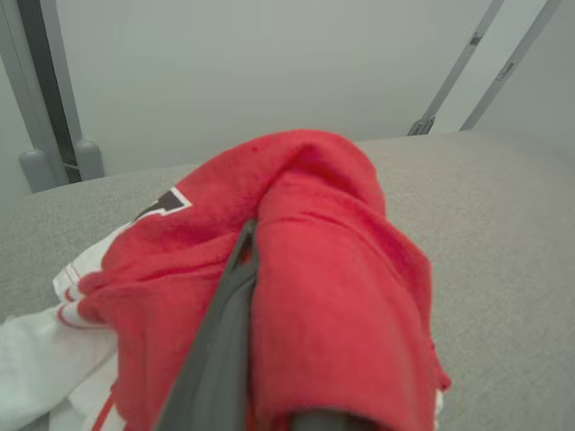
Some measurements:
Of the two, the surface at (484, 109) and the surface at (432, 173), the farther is the surface at (484, 109).
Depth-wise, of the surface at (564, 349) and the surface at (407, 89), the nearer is the surface at (564, 349).
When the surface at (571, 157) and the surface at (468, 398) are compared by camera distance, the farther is the surface at (571, 157).
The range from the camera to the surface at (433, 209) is 14.2 inches.
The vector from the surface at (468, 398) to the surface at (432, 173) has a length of 12.2 inches.
